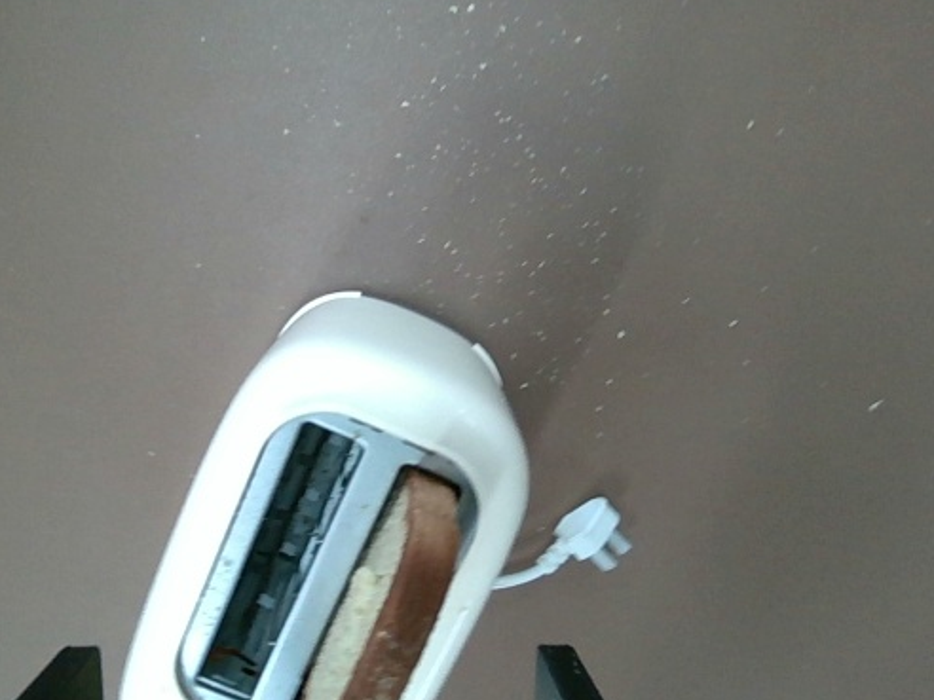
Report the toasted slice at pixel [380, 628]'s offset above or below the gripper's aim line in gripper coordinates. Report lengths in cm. down by 2.1
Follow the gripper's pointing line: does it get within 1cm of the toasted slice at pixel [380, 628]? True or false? False
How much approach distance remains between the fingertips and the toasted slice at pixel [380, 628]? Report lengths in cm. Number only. 6.7
